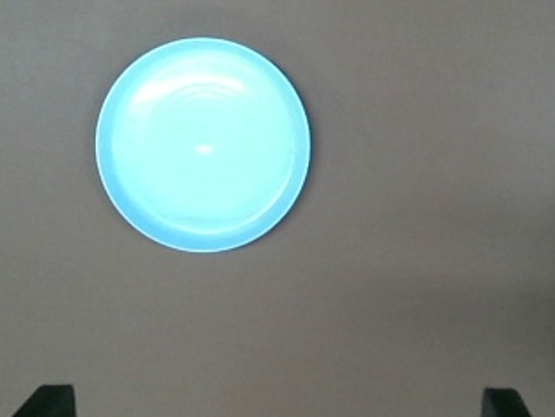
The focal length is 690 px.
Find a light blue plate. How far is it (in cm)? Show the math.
Location: (203, 137)
Endpoints: (96, 144), (309, 144)
Apparent size = 309 - 96 = 213 px
True size ~ 18.5 cm
Distance = focal length * true size / apparent size = 690 * 18.5 / 213 = 59.9 cm
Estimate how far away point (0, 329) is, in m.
0.619
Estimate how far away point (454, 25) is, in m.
0.611
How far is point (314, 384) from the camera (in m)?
0.625
